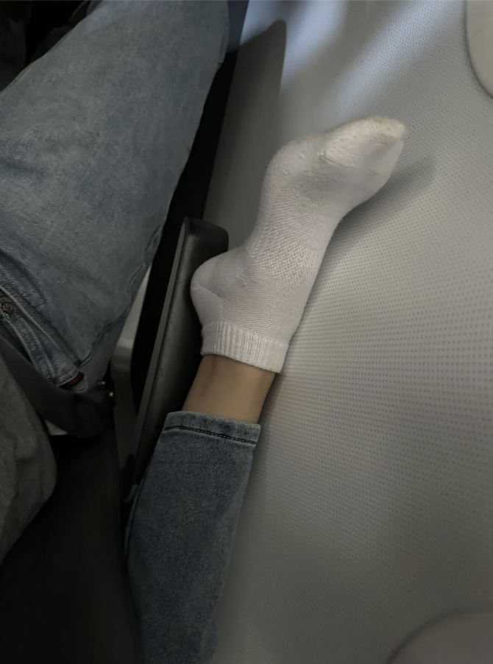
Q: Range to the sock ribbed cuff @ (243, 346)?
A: Estimated at 0.390 meters.
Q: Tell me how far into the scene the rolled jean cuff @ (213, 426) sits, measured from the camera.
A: That's 0.372 meters.
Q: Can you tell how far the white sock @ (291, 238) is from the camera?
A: Close to 0.390 meters.
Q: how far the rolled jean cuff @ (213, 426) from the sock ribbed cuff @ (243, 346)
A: The distance is about 0.066 meters.
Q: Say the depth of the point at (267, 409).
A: The camera is 0.400 meters from the point at (267, 409).
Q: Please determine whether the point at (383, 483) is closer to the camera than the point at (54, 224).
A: Yes.
